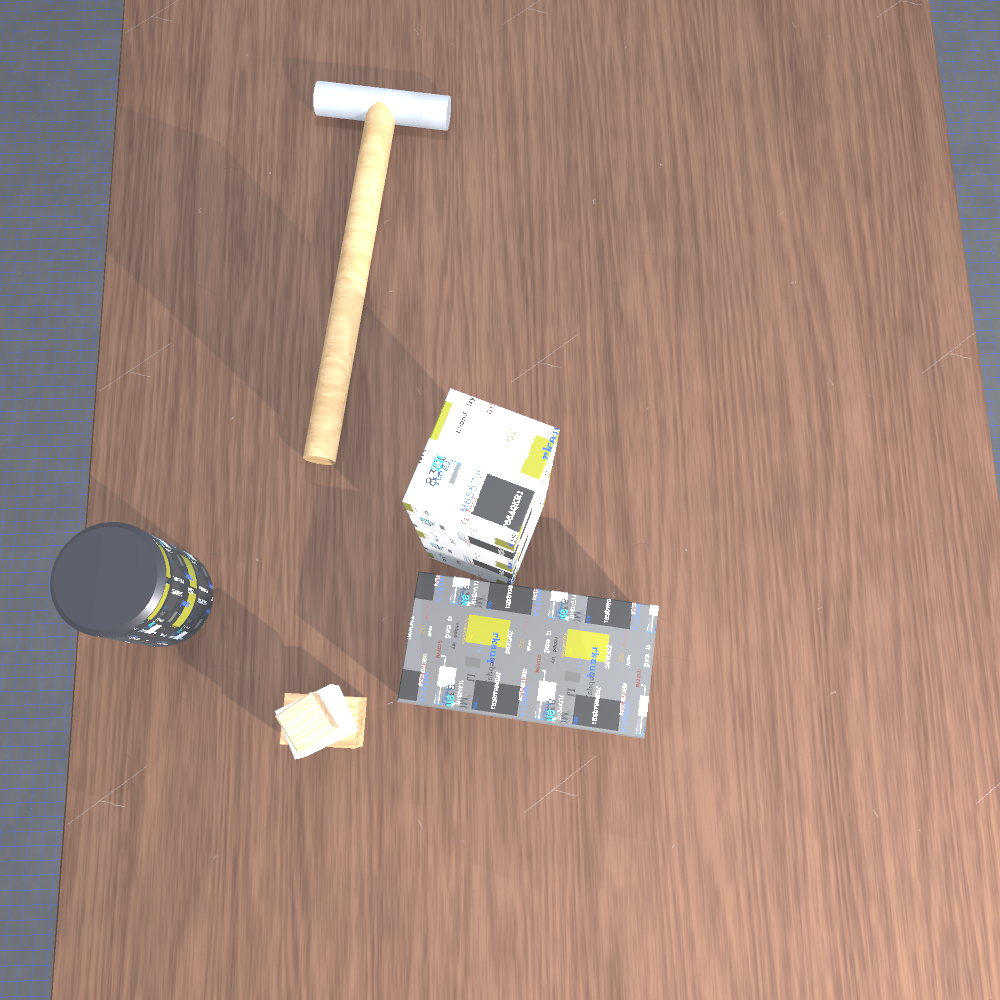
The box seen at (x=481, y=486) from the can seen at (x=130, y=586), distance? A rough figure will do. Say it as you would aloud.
Twenty-five centimetres.

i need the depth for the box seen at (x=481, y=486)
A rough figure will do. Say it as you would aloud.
Fifty-two centimetres.

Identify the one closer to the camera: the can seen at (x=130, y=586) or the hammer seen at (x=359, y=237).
The can.

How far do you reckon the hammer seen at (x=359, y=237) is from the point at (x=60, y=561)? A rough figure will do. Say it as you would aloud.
Thirty-three centimetres.

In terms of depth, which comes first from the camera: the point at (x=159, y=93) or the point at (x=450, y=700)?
The point at (x=450, y=700).

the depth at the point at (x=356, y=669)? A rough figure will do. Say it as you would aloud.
Seventy centimetres.

